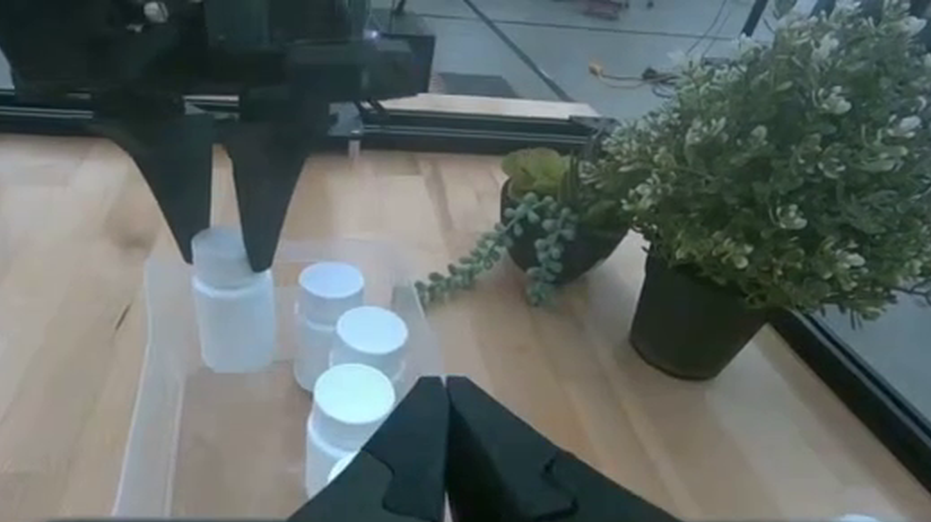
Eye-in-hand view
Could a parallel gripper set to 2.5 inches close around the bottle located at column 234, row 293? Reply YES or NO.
YES
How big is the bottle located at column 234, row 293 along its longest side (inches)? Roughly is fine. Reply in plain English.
Roughly 3 inches at its longest.
